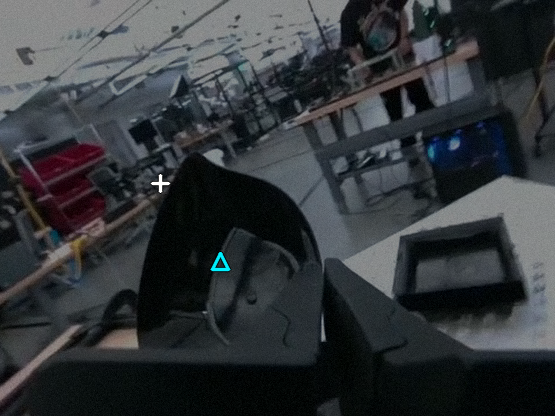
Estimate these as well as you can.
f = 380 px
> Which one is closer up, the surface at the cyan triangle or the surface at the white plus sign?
the surface at the cyan triangle
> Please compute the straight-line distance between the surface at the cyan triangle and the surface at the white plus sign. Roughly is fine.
~3.2 metres
